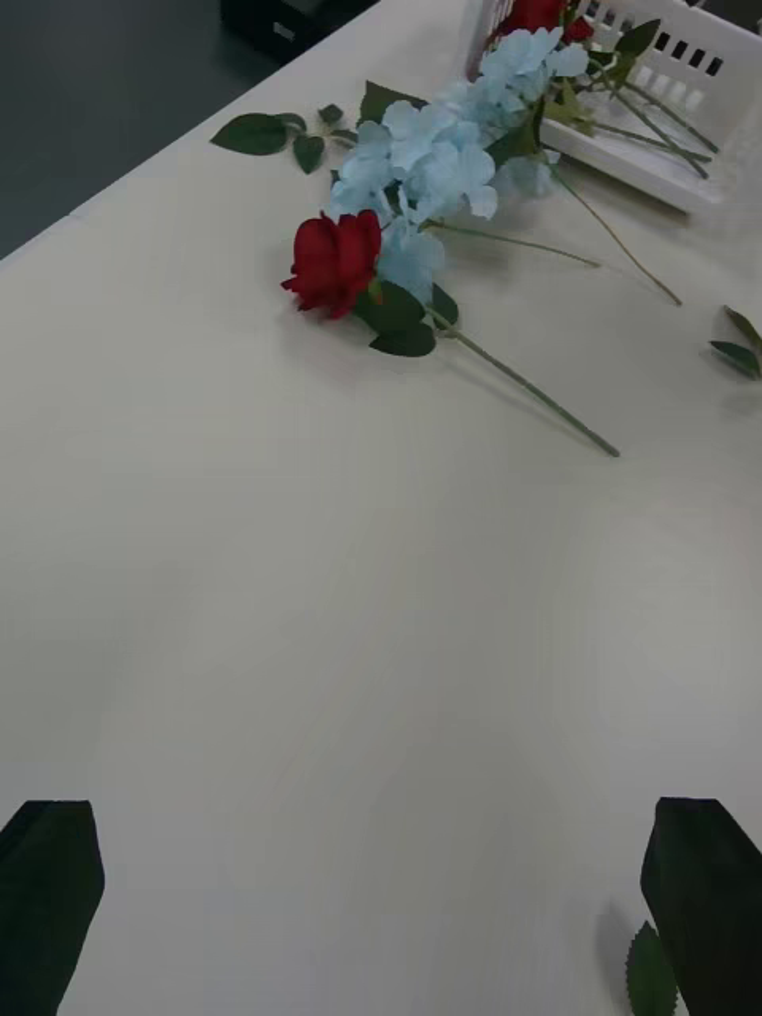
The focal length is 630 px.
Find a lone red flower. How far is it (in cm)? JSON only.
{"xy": [337, 261], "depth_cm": 46.5}
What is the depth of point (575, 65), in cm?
58.9
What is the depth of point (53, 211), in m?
1.595
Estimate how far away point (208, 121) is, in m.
0.622
